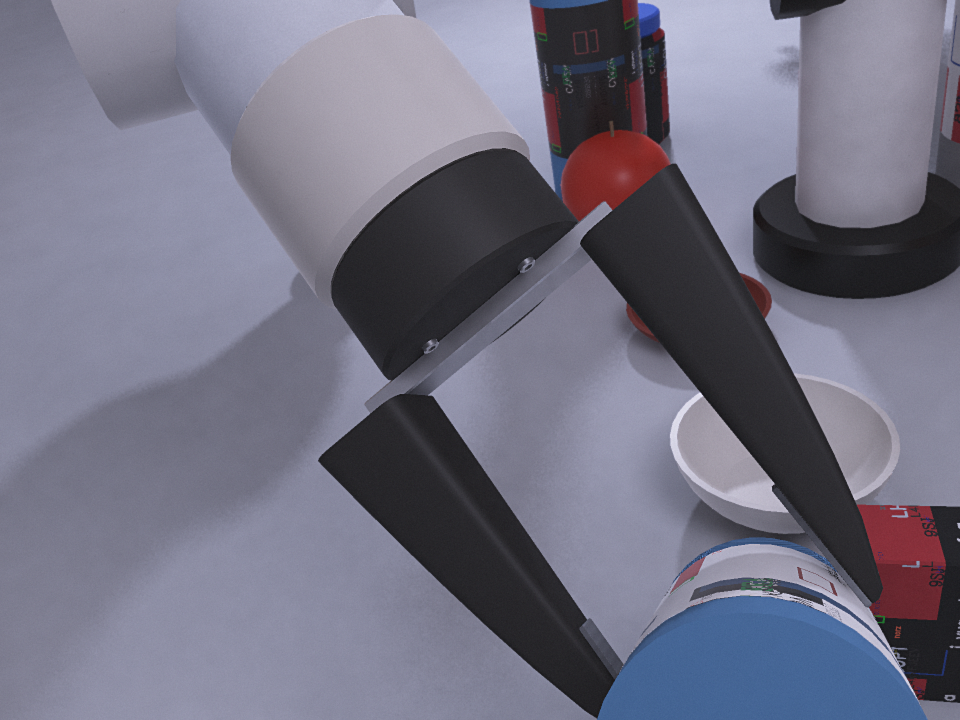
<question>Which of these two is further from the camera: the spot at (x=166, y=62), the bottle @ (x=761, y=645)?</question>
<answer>The spot at (x=166, y=62)</answer>
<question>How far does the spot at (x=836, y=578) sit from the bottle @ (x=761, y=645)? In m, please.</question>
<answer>0.074 metres</answer>
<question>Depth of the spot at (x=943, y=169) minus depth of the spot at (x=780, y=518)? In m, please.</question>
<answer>0.248 metres</answer>
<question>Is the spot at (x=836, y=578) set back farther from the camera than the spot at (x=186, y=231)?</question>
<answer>No</answer>
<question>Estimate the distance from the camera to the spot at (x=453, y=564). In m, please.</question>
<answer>0.232 metres</answer>
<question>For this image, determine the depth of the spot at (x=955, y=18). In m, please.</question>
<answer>0.552 metres</answer>
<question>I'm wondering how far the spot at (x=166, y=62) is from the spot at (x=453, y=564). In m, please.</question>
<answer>0.166 metres</answer>
